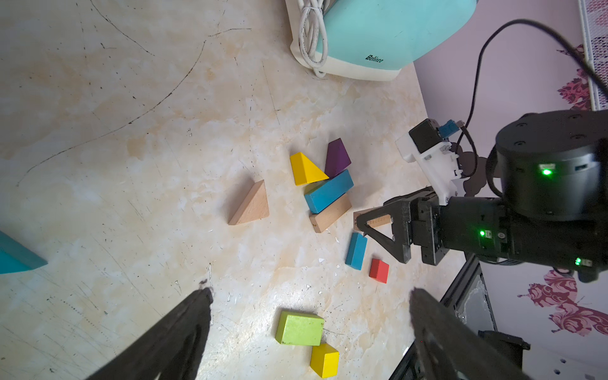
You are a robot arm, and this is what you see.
Q1. What forward advance puts the fingertips level with the light blue block @ column 321, row 195 (centimetres)?
A1. 20.6 centimeters.

Q2. On which side, left or right, of the fingers is the light blue block @ column 321, row 195?
A2. Right.

Q3. Find the distance between the purple block @ column 338, row 160 and the camera. (Unit: centimetres)
A3. 32.6 centimeters.

Q4. How far to the side of the end effector does the purple block @ column 338, row 160 lie (centimetres)?
A4. Right by 5.1 centimeters.

